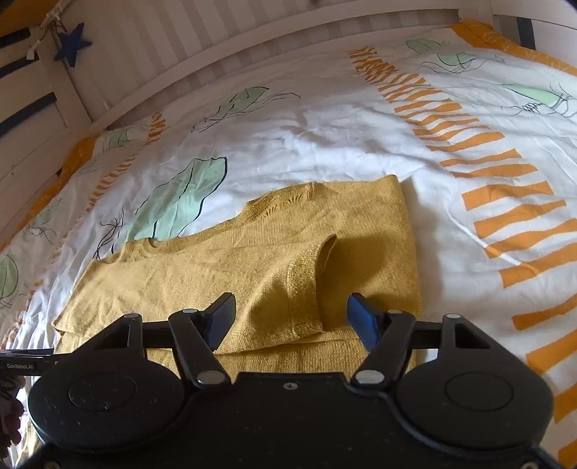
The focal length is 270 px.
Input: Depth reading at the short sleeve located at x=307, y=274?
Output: 153 mm.
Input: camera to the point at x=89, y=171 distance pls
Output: 714 mm.
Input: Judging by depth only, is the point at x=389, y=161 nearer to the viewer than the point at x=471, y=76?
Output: Yes.
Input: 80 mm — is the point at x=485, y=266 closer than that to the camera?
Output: No.
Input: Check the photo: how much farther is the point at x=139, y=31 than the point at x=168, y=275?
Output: 525 mm.
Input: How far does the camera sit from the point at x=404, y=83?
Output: 407 mm.
